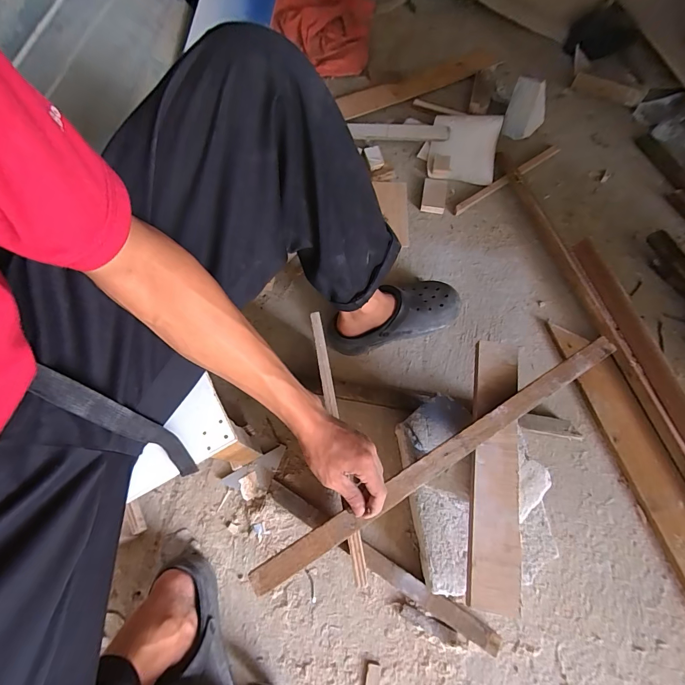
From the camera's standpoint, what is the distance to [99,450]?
34.3 centimetres

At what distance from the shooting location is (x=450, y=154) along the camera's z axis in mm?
964

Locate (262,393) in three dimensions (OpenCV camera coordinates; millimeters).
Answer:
(-86, 55, 384)

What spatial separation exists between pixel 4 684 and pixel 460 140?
118.7 centimetres

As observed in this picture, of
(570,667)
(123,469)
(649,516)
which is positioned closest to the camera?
(123,469)

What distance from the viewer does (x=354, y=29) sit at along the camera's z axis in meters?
1.173

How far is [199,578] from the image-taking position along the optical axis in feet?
1.772

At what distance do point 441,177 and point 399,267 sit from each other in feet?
1.013

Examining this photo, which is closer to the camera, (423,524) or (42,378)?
(42,378)

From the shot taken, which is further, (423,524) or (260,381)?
(423,524)

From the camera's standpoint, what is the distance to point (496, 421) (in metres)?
0.496

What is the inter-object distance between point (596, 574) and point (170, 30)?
5.261ft

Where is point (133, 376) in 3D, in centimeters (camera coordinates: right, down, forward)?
(-21.6, 3.5, 36.9)

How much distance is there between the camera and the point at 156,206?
344 millimetres

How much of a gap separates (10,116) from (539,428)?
76.1 cm

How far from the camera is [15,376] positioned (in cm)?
25.6

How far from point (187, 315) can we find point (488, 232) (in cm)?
78.2

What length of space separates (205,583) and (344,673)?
247mm

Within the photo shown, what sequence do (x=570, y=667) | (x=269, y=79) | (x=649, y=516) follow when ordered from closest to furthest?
1. (x=269, y=79)
2. (x=570, y=667)
3. (x=649, y=516)

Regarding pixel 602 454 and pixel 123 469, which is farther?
pixel 602 454

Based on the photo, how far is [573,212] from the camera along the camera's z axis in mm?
900

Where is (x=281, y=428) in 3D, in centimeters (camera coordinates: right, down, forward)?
(-11.5, 16.2, 67.6)

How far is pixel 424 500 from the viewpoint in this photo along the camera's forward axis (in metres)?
0.563
